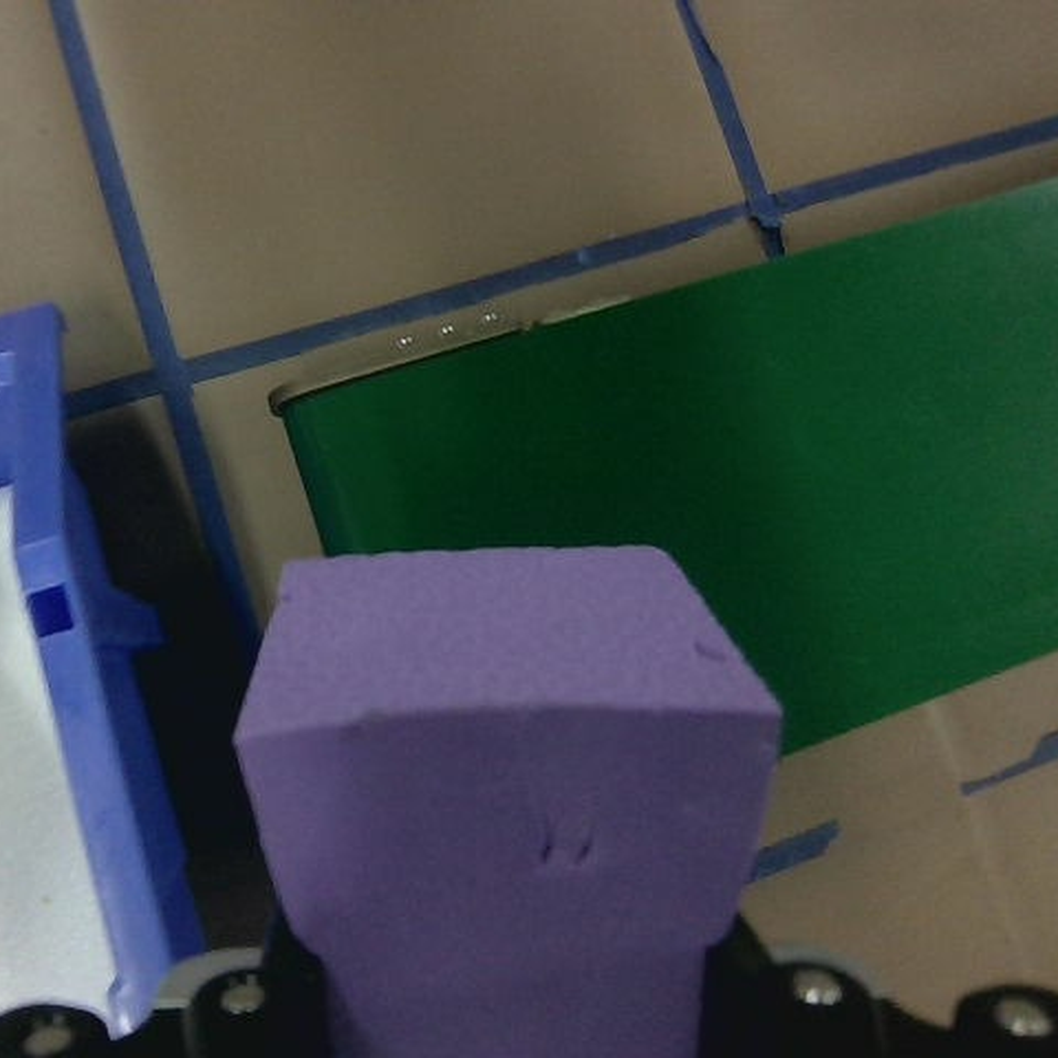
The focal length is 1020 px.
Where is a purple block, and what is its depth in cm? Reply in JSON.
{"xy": [510, 750], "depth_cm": 11.1}
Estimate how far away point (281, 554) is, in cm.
37.0
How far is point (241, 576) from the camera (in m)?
0.368
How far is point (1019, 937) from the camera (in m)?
0.378
